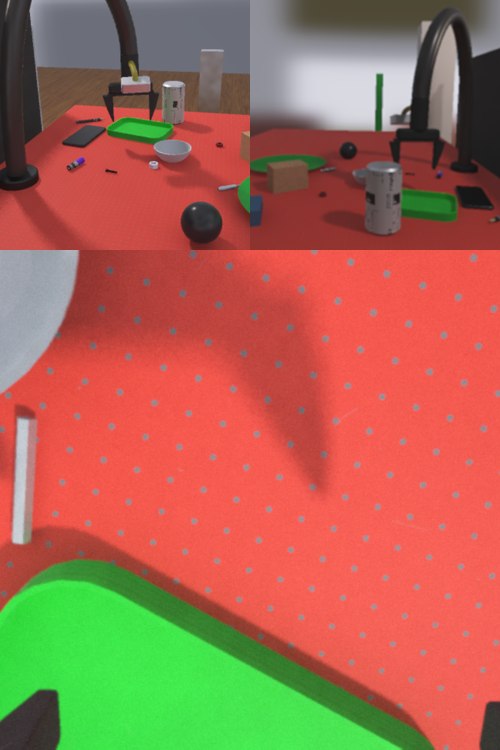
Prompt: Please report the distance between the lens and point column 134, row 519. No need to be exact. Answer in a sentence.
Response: Along the camera's viewing axis, point column 134, row 519 is 17 cm out.

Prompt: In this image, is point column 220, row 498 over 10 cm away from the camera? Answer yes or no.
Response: yes

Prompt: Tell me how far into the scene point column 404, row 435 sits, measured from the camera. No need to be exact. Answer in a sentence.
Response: From the viewpoint of this photo, point column 404, row 435 is 17 cm away.

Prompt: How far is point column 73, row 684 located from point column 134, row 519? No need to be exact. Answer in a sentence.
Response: The estimated distance from point column 134, row 519 to point column 73, row 684 is 6 cm.

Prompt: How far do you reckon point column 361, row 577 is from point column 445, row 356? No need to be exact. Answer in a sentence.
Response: The actual distance between point column 361, row 577 and point column 445, row 356 is close to 7 cm.

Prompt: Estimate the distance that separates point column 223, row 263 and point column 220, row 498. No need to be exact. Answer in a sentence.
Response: The 3D distance between point column 223, row 263 and point column 220, row 498 comes to 7 cm.

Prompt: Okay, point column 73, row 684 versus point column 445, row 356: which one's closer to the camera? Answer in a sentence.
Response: Comparing point column 73, row 684 and point column 445, row 356, the smaller distance from the camera belongs to point column 445, row 356.

